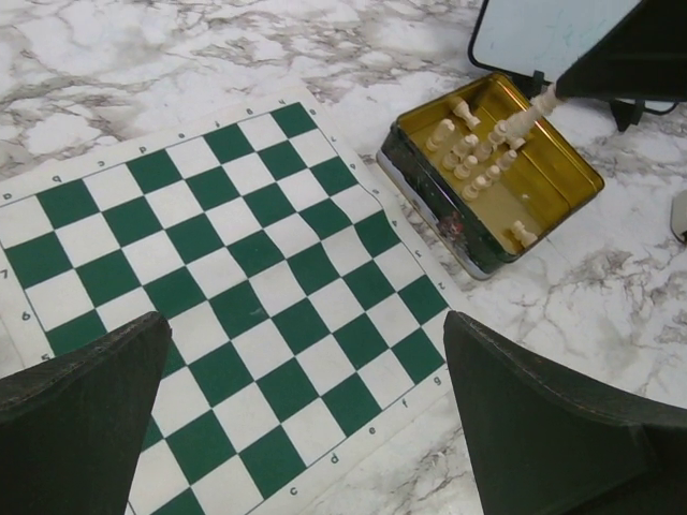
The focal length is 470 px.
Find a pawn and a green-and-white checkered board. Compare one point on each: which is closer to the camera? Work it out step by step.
Pawn: pixel (444, 129), depth ≈ 47.0 cm
Green-and-white checkered board: pixel (223, 224), depth ≈ 40.2 cm
Depths: 40.2 < 47.0
Answer: green-and-white checkered board
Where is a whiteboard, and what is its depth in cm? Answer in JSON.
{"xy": [536, 34], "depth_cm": 54.0}
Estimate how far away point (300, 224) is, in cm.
42.0
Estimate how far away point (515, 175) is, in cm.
51.6
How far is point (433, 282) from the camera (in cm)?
43.2
